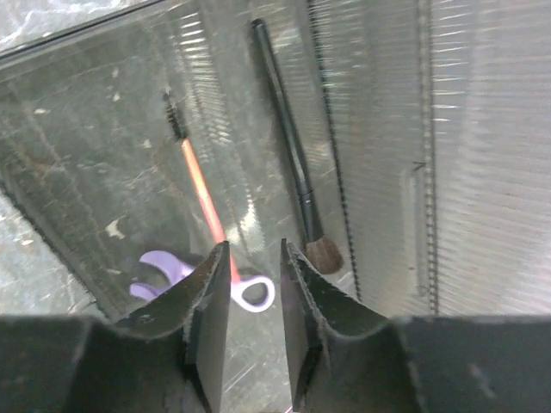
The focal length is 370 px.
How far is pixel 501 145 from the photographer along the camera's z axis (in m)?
0.12

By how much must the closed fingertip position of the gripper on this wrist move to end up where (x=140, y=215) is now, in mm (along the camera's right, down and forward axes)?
(-62, -13, 42)

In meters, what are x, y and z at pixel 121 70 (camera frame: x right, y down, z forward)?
(-0.071, -0.063, 0.168)

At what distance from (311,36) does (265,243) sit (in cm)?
13.5

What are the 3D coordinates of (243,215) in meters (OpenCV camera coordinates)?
(-0.021, 0.006, 0.235)

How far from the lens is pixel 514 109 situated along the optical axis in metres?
0.12

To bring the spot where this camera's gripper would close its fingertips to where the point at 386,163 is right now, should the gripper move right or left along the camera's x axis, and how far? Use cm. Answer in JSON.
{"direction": "right", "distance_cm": 5.6}

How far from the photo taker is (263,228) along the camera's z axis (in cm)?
24.8

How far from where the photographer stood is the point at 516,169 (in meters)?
0.12

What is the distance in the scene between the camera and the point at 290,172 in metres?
0.25

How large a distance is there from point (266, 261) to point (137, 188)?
0.352 feet

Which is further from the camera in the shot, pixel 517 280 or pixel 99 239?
pixel 99 239

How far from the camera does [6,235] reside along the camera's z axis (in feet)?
0.51

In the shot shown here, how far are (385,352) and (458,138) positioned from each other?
0.381ft

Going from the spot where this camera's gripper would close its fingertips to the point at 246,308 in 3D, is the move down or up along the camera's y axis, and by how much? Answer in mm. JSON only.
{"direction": "down", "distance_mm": 50}

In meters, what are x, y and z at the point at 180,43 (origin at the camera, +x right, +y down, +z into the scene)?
(-0.047, -0.081, 0.182)

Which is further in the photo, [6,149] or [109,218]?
[109,218]

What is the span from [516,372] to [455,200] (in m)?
0.12

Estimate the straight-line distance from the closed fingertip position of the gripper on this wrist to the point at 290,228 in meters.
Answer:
0.12

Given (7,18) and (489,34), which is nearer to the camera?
(489,34)

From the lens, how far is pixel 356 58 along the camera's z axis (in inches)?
5.85

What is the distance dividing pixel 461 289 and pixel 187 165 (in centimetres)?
14.6

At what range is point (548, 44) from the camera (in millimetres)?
102

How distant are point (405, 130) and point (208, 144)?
0.347 ft

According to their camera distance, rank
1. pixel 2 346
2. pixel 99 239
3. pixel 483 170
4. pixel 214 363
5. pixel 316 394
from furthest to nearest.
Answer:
1. pixel 99 239
2. pixel 483 170
3. pixel 214 363
4. pixel 316 394
5. pixel 2 346

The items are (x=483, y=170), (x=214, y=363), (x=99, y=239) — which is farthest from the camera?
(x=99, y=239)

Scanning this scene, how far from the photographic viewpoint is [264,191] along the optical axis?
24.1 centimetres
